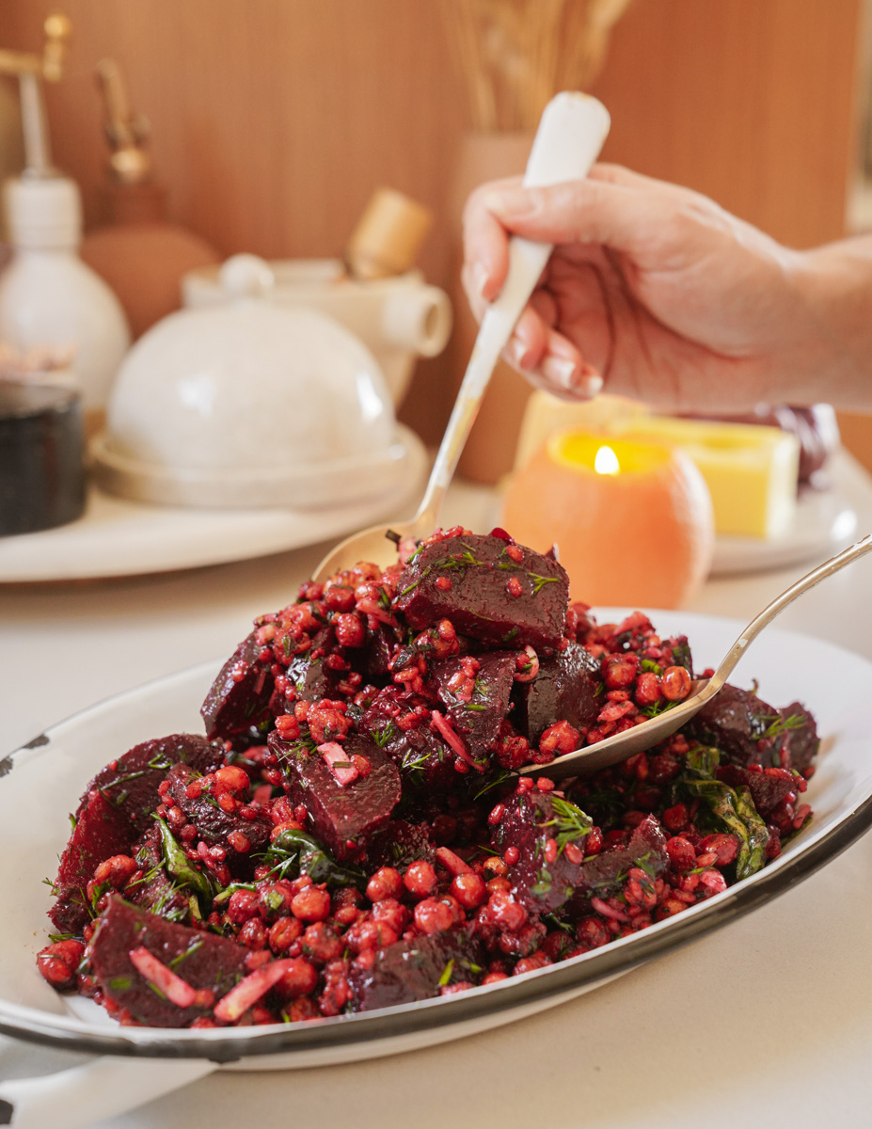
The estimated width of the candle is 91 millimetres.
Measured across, the ceramic butter dish comes to 132 millimetres.
Measured end to end, the dark red beet piece at pixel [485, 591] is approximately 52 millimetres.
The 3D distance between the candle at pixel [616, 518] and the dark red beet piece at pixel [485, 591] comes to 185 millimetres.
